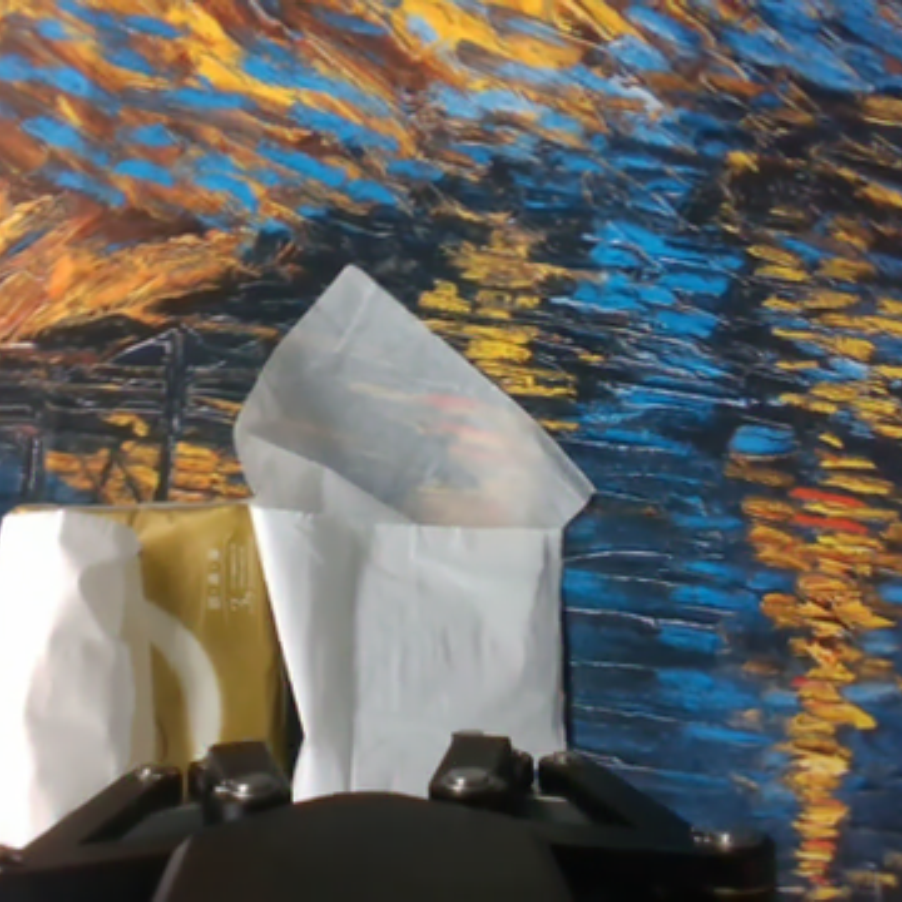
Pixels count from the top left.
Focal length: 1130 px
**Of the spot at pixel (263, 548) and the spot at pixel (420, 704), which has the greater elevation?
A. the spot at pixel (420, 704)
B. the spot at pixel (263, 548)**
B

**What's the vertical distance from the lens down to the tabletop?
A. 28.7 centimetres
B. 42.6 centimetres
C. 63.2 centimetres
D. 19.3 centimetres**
B

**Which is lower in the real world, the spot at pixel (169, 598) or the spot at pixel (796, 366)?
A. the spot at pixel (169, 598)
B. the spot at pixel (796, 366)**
B

